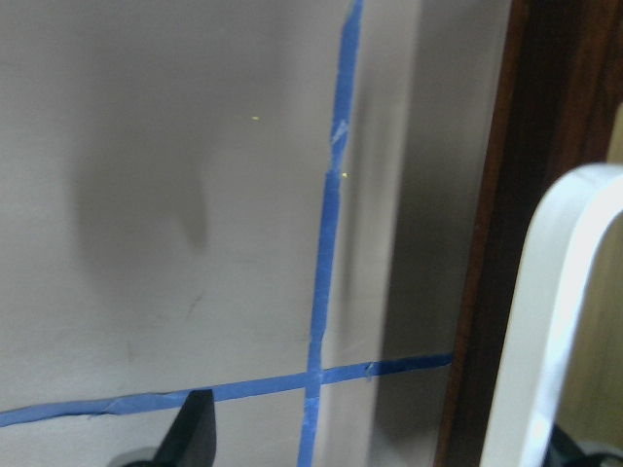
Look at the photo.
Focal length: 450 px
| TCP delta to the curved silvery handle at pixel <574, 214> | Right 0.067 m; up 0.066 m; back 0.014 m |
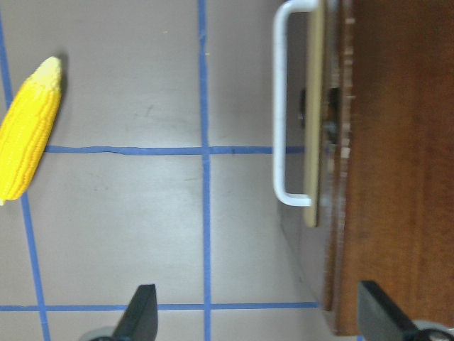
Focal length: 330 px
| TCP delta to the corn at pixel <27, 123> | Left 0.249 m; up 0.087 m; forward 0.231 m |
